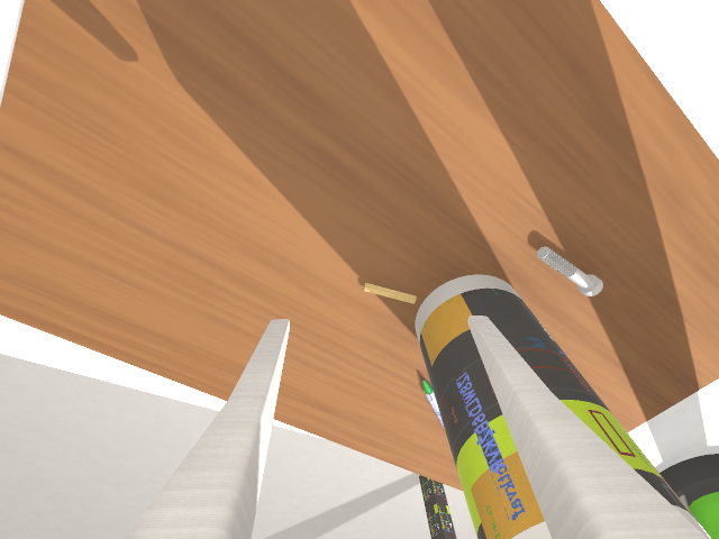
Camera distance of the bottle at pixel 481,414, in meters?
0.140
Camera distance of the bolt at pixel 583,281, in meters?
0.204
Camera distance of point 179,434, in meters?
1.545
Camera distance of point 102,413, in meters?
1.449
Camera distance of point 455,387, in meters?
0.159
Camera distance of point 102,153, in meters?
0.162
